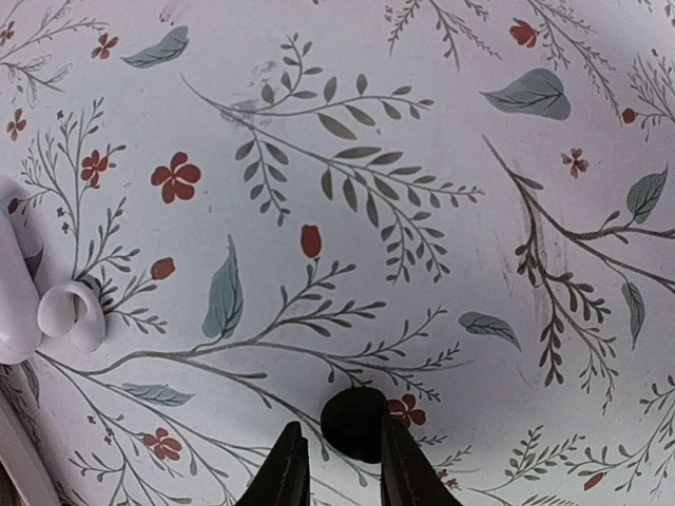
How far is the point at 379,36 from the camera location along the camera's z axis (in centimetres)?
10.2

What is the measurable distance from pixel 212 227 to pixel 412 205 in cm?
6.1

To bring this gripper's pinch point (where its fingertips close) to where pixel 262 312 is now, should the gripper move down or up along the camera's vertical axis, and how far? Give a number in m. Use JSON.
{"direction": "up", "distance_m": 0.034}

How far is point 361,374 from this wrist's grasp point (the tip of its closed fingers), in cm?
2.0

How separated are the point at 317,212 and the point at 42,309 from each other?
0.101m

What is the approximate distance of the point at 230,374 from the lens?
0.107 meters

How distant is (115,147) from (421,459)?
131 millimetres

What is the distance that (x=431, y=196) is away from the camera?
10.4cm

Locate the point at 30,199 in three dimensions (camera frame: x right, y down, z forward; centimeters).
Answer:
(-12.4, -2.0, 10.6)

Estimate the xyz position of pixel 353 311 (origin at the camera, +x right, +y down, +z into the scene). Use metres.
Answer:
(0.004, 0.018, 0.105)

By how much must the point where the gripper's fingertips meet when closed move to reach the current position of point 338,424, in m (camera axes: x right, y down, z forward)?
(-0.002, 0.001, 0.009)

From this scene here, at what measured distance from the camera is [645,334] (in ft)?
0.341

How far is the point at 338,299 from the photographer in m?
0.105

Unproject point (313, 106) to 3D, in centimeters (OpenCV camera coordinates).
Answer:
(-0.8, -4.4, 10.3)

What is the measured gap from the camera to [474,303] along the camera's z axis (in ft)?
0.344

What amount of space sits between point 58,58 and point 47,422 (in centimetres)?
15.7

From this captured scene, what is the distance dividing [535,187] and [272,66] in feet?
0.303

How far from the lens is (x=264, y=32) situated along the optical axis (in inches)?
4.02

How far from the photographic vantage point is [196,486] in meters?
0.109

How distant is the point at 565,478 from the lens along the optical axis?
107 millimetres

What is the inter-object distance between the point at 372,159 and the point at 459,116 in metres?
0.031

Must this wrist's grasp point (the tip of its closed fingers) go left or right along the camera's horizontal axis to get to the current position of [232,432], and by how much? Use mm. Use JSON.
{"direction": "left", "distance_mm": 38}
